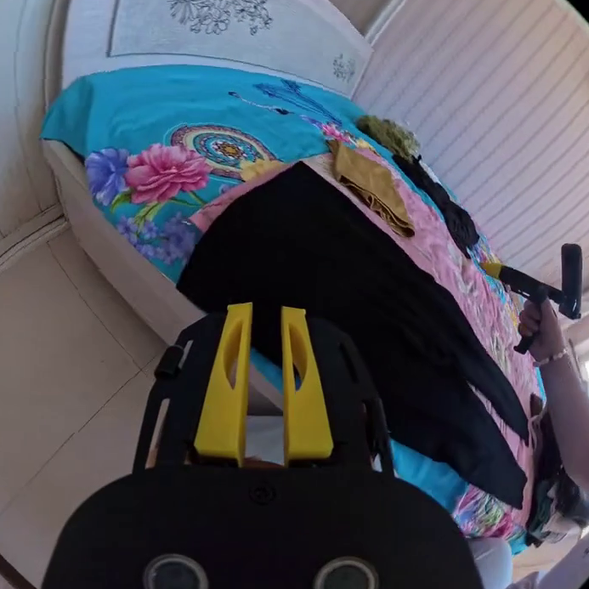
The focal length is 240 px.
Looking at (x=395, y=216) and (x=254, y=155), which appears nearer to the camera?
(x=254, y=155)

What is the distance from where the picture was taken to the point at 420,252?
607 mm

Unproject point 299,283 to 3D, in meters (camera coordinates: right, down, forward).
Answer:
(0.007, -0.016, 0.339)

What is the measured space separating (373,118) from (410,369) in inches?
60.87

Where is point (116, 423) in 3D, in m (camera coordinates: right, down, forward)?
(-0.585, 0.428, 0.579)

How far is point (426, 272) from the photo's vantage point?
52.3 cm

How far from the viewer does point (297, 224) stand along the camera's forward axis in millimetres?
377

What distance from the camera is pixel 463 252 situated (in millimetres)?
927

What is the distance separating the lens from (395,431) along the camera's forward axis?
13.23 inches

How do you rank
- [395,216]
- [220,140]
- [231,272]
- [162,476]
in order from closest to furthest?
[162,476] < [231,272] < [220,140] < [395,216]

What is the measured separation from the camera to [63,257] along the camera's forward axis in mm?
712

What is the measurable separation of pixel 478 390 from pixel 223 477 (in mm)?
669

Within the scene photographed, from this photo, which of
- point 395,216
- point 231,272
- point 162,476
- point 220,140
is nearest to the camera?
point 162,476

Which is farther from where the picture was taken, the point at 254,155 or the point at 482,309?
the point at 482,309

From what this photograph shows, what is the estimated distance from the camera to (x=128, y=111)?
1.133 feet

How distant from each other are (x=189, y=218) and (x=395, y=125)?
172.4 centimetres

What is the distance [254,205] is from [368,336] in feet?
0.88

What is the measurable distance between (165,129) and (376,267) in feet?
1.64

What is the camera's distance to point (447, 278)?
64.7 centimetres

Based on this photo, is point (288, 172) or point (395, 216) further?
point (395, 216)

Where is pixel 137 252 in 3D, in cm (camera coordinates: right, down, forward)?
(-25.0, -7.1, 32.9)

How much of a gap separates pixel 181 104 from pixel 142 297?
0.49 m

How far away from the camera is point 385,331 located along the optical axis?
1.244 feet
